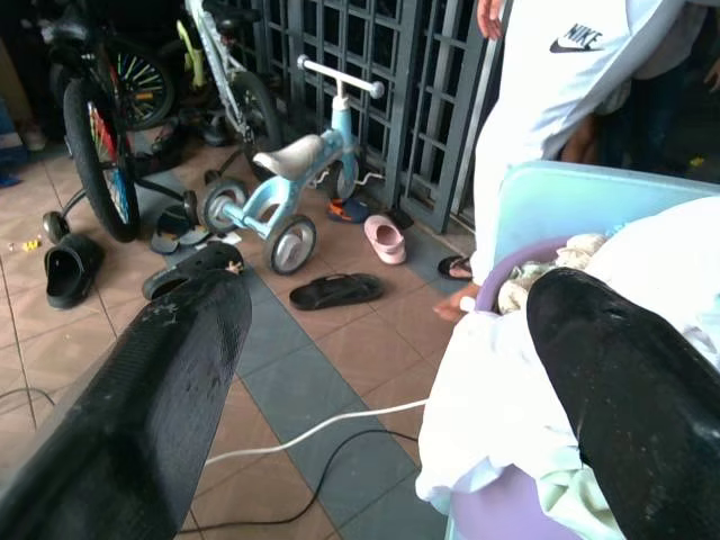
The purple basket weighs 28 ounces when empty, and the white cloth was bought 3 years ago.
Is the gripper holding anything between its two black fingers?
No, the black fingers are spread apart with nothing held between them.

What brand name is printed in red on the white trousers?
The Nike name on the white trousers is printed in black, not red.

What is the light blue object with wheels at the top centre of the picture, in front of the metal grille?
A small child's ride-on trike

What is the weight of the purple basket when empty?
28 ounces

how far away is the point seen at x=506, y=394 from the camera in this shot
11.7 inches

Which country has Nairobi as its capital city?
Nairobi is the capital city of Kenya.

